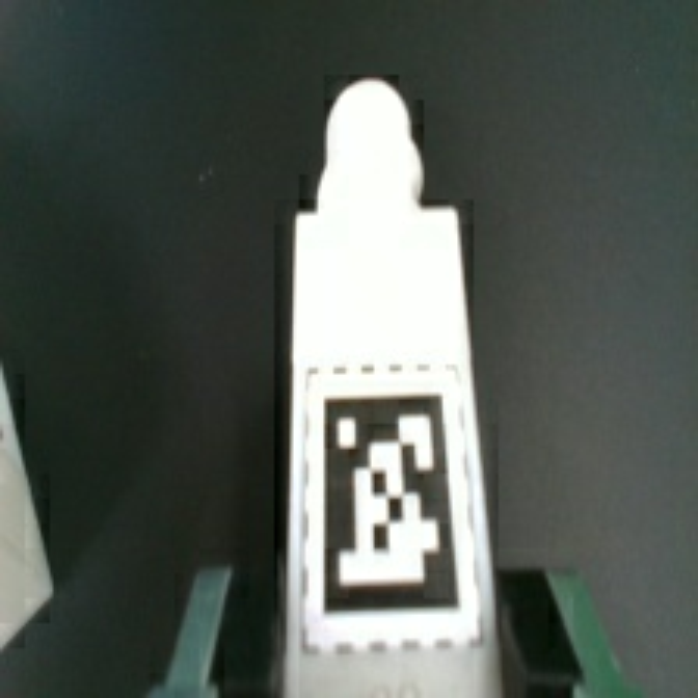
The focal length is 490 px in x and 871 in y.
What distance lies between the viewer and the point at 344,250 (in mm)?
84

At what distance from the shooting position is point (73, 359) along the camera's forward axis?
118mm

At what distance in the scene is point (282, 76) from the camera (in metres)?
0.147

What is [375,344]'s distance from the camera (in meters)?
0.078

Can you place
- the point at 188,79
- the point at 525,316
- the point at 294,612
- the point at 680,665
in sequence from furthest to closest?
the point at 188,79 > the point at 525,316 > the point at 680,665 > the point at 294,612

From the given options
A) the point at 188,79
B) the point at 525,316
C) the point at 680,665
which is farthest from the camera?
the point at 188,79

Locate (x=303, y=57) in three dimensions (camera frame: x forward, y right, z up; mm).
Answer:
(150, -15, 49)

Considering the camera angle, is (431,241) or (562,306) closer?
(431,241)

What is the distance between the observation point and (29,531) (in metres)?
0.101

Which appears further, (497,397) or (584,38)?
(584,38)

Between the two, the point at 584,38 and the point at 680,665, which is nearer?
the point at 680,665

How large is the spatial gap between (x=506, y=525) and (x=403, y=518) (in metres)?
0.040

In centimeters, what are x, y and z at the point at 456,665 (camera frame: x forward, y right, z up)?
(6.9, 1.4, -2.5)

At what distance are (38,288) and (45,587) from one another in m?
0.047

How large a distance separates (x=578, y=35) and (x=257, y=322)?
0.365 feet

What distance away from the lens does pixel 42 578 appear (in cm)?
9.7

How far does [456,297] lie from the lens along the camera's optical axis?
0.264 feet

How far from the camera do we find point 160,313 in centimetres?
12.2

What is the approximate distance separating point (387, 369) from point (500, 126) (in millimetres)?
84

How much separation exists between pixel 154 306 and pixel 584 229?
112mm

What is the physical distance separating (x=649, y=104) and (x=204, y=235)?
0.129m

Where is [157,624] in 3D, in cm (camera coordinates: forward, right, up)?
(10.0, -4.0, -3.2)

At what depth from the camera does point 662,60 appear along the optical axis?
0.151 meters
